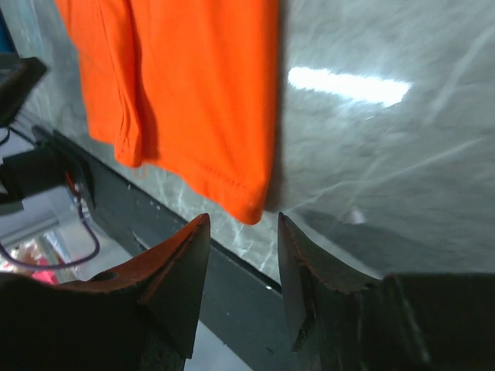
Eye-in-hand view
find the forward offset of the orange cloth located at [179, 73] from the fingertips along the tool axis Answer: Approximately 2.8in.
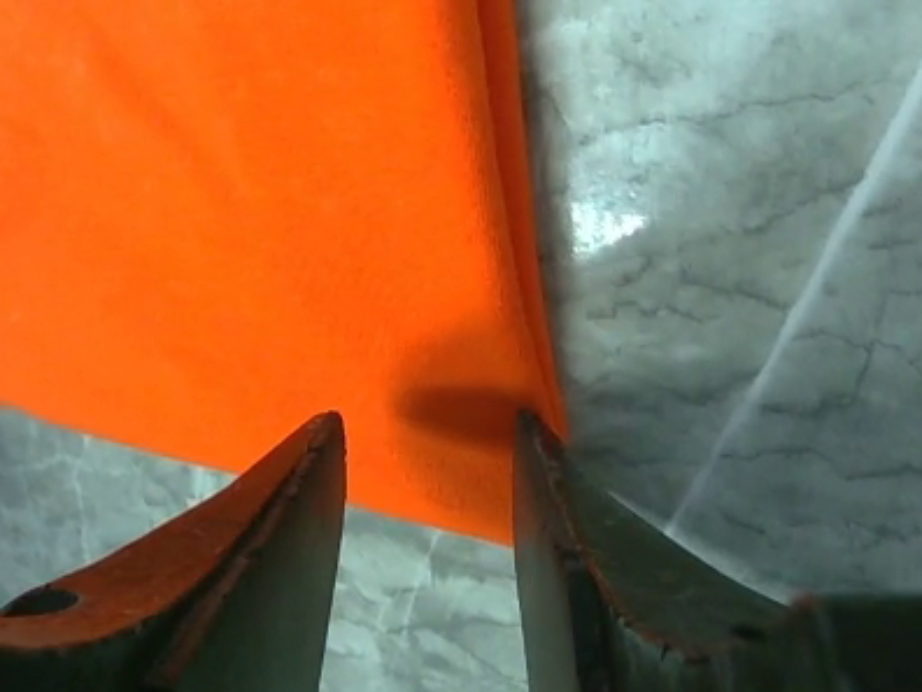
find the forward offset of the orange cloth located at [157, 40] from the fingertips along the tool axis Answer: Approximately 2.2in.
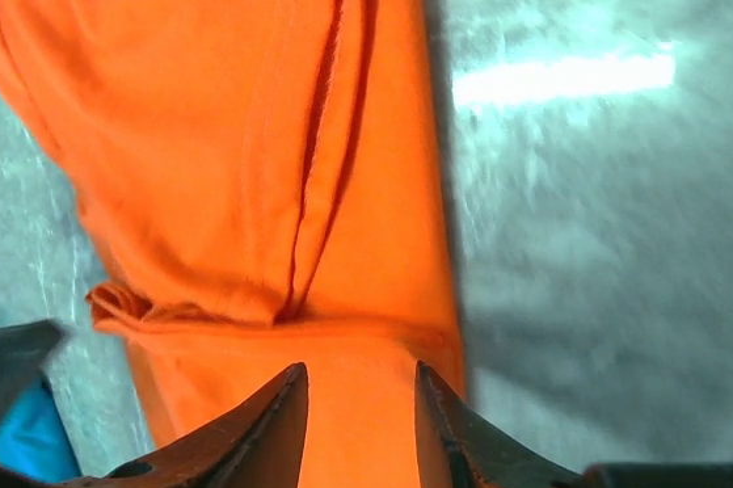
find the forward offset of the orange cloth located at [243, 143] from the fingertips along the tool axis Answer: Approximately 2.3in.
